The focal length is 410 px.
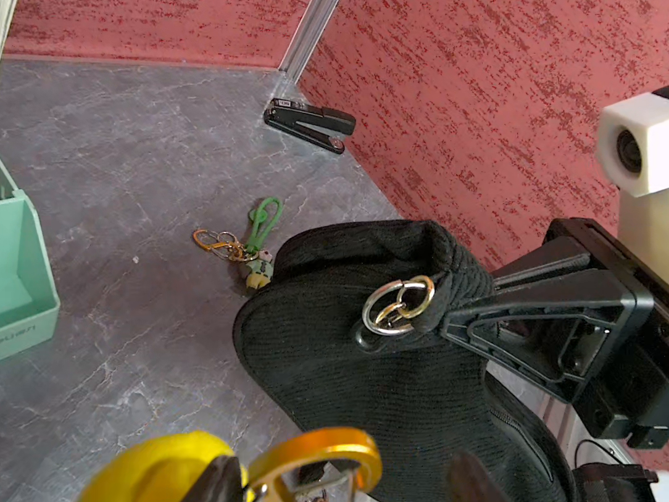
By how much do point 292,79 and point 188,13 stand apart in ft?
0.749

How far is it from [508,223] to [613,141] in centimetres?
54.0

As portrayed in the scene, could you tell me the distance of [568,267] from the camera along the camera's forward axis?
0.201 meters

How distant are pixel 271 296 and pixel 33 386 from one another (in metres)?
0.222

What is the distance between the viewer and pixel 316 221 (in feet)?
1.969

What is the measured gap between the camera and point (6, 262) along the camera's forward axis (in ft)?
1.079

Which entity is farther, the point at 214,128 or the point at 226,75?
the point at 226,75

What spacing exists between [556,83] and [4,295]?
0.690 metres

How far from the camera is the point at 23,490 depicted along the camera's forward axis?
27.9cm

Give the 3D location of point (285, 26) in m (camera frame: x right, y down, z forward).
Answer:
(-0.092, -0.399, 0.778)

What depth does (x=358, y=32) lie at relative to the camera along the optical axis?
761 millimetres

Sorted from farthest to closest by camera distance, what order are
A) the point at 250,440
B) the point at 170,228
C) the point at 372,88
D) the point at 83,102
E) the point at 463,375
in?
1. the point at 372,88
2. the point at 83,102
3. the point at 170,228
4. the point at 250,440
5. the point at 463,375

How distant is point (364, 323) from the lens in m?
0.199

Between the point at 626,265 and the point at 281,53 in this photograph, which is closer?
the point at 626,265

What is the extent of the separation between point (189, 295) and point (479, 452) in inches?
11.86

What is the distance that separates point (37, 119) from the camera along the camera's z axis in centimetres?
44.6

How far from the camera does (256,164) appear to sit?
1.970 feet

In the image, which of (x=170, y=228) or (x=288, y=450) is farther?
(x=170, y=228)

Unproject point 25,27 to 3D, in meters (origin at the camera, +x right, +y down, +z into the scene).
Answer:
(-0.367, -0.250, 0.494)

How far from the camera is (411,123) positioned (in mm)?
744

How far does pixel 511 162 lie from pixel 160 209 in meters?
0.523

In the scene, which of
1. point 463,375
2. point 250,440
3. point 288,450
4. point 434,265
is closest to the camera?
point 288,450

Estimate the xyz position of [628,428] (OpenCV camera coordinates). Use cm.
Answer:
(13.6, 7.6, 19.1)
